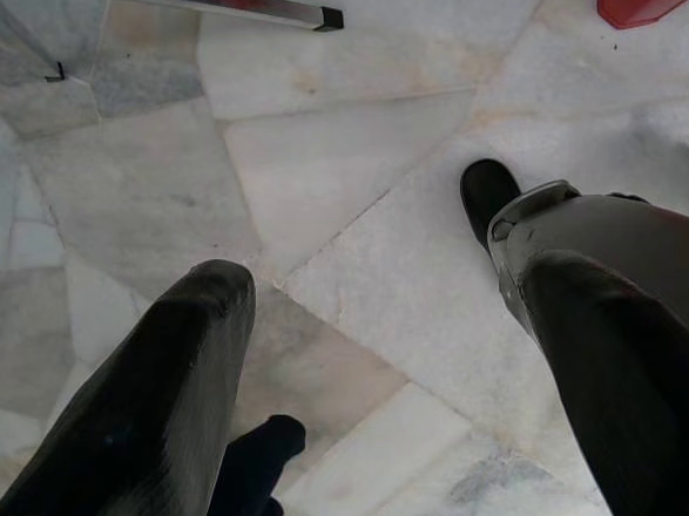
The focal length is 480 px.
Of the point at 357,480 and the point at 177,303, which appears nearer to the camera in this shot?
the point at 177,303

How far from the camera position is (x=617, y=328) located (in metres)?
0.07

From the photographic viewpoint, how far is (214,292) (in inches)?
3.15

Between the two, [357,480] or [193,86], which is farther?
[357,480]

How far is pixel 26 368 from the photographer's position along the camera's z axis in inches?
32.04

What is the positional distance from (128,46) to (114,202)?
215 millimetres

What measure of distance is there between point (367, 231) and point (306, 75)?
21.5 cm

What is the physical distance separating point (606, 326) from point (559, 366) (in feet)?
0.08

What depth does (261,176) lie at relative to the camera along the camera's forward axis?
25.39 inches

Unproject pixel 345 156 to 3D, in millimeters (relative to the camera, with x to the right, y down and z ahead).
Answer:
(2, -132, 620)

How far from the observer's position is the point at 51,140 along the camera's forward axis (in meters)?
0.69

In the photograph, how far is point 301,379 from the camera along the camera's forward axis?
71.1cm

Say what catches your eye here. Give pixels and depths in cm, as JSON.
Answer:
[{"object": "marble floor", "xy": [335, 143], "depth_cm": 61.9}]

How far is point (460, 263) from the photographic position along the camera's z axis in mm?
623

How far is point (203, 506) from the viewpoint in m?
0.08

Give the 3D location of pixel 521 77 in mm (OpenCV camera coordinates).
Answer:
(214, -218, 562)

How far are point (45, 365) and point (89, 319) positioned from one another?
0.13 metres

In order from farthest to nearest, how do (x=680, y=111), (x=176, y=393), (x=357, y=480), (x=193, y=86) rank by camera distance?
(x=357, y=480) > (x=193, y=86) > (x=680, y=111) > (x=176, y=393)
